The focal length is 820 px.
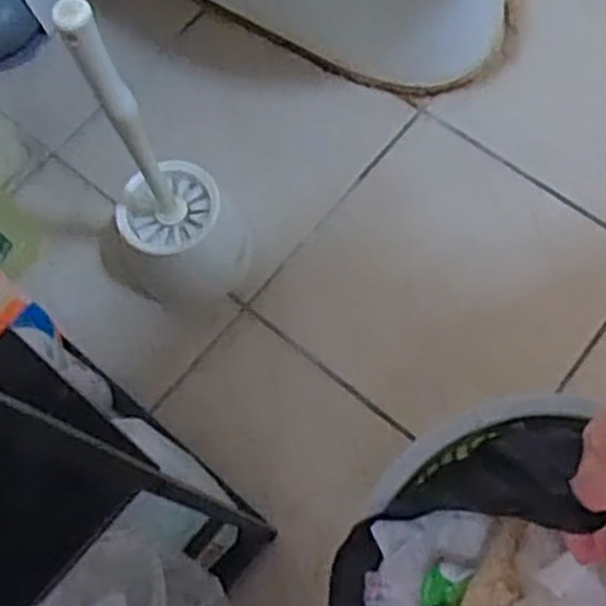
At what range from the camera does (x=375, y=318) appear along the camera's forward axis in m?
0.884

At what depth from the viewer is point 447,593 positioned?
1.807ft

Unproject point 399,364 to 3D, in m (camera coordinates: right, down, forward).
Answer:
(0.101, 0.065, 0.866)

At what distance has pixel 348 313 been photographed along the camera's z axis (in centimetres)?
88.5

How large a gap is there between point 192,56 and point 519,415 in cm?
66.8

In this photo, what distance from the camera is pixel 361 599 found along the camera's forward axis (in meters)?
0.533

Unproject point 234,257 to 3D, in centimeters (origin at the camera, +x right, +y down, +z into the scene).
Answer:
(-7.3, -4.9, 88.8)

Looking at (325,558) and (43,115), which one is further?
(43,115)

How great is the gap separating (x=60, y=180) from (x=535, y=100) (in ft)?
1.835

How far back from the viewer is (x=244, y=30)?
1.015 m

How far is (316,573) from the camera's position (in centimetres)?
77.4

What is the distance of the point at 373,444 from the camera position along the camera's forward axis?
805 mm

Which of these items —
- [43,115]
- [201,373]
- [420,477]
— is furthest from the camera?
[43,115]

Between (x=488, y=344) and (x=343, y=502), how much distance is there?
0.226 meters

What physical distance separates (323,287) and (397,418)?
0.160 m

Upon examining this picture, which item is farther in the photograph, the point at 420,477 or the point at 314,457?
the point at 314,457

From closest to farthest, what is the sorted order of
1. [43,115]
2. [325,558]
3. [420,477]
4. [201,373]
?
[420,477]
[325,558]
[201,373]
[43,115]

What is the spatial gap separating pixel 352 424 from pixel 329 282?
0.160 meters

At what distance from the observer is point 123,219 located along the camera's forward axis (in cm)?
79.3

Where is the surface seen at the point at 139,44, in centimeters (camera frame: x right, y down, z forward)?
(-20.1, -31.8, 100.9)

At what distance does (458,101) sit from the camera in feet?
3.029

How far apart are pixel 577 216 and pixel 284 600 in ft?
1.636

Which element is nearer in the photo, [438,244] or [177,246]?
[177,246]
